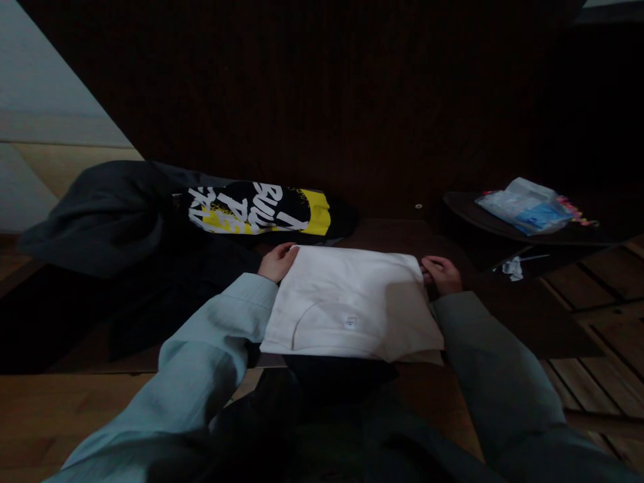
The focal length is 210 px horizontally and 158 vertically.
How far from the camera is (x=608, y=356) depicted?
0.522 m

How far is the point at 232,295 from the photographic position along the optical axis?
0.332 m

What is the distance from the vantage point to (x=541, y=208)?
361mm

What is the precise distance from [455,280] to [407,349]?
17.6 cm

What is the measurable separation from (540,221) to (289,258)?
0.484 m

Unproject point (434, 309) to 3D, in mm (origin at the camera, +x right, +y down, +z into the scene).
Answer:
(205, 165, 359)

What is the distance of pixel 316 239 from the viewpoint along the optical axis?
1.628 feet

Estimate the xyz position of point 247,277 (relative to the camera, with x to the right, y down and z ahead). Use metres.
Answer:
(-0.121, 0.079, 0.357)

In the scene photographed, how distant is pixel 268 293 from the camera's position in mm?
344

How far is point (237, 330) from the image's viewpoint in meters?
0.290

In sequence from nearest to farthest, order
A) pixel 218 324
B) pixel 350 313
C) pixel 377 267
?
1. pixel 218 324
2. pixel 350 313
3. pixel 377 267

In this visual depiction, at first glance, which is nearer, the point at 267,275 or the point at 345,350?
the point at 345,350

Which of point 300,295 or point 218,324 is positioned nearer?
point 218,324

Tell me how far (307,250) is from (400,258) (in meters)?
0.197

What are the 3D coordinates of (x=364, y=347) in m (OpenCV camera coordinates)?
(0.063, 0.206, 0.297)

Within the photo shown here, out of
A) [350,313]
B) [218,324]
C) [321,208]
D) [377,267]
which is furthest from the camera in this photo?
[321,208]

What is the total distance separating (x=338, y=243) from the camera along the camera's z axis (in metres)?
0.499

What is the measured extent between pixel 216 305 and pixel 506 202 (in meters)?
0.589

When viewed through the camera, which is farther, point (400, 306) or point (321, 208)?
point (321, 208)

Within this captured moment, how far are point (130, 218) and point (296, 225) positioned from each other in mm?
278

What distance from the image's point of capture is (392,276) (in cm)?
39.1

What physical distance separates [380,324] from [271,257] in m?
0.240

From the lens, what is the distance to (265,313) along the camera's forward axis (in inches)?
12.67
